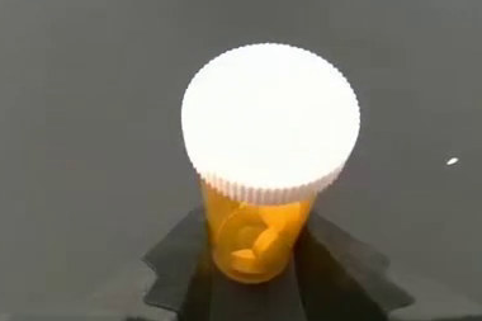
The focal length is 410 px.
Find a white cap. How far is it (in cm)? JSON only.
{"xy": [272, 111], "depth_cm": 6.5}
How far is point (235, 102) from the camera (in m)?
0.067
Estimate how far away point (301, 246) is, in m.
0.094
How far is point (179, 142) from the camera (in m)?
0.143
